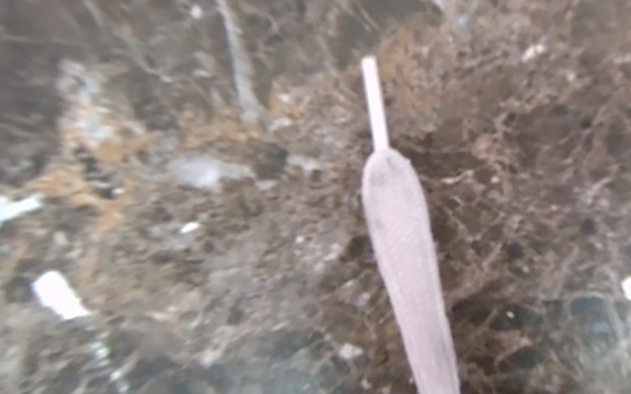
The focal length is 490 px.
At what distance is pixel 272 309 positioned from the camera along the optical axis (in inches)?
4.36

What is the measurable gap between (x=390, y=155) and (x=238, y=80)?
3.3 cm

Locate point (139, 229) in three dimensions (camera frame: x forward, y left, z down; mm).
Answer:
(115, 34, 6)

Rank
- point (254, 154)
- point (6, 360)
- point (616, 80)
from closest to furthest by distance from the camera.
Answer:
point (616, 80)
point (254, 154)
point (6, 360)

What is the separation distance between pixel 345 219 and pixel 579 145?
0.164 feet

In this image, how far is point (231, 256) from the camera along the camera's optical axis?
11.1 cm

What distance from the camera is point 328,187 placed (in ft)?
0.34

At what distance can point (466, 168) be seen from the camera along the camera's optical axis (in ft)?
0.31

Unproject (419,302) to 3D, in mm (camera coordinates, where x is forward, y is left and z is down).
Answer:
(101, -22, 21)

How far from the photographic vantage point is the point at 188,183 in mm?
111

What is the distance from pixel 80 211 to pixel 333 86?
5.8 cm

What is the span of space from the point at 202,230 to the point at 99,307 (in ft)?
0.09

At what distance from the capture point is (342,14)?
0.320ft

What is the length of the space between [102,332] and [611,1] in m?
0.12

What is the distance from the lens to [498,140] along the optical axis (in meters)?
0.09

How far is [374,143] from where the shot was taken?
10.0 cm

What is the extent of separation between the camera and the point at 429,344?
10.2cm

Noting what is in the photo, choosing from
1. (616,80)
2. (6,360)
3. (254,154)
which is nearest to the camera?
(616,80)

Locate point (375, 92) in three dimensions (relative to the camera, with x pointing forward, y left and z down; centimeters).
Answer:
(9.8, -1.3, -2.0)

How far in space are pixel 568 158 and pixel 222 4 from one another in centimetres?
7.4

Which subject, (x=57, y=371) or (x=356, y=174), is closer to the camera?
(x=356, y=174)

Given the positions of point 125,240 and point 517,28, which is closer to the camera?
point 517,28

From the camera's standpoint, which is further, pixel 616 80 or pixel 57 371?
pixel 57 371
